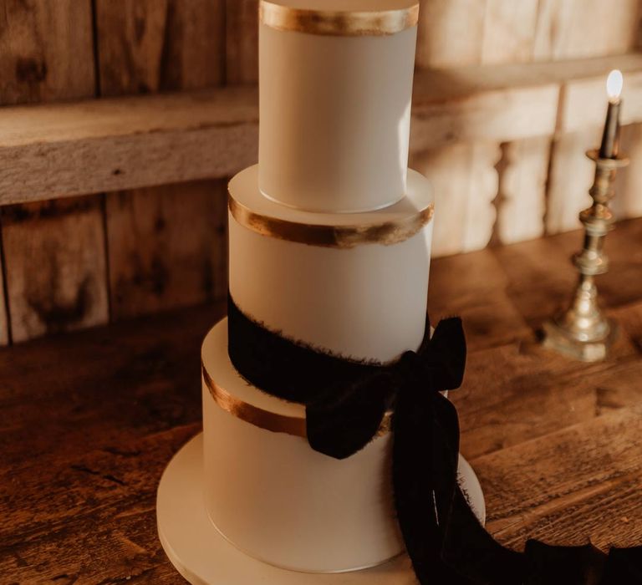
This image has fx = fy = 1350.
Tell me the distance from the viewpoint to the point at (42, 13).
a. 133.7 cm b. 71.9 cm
a
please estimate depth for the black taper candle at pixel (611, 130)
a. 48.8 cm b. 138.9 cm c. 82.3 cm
b
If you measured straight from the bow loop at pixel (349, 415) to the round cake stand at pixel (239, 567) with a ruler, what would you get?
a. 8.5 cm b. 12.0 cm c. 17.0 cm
c
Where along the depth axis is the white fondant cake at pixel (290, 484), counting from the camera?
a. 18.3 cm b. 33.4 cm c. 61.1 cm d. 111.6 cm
d
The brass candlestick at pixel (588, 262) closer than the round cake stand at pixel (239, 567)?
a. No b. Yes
a
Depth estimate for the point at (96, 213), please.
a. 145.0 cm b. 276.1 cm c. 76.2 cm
a
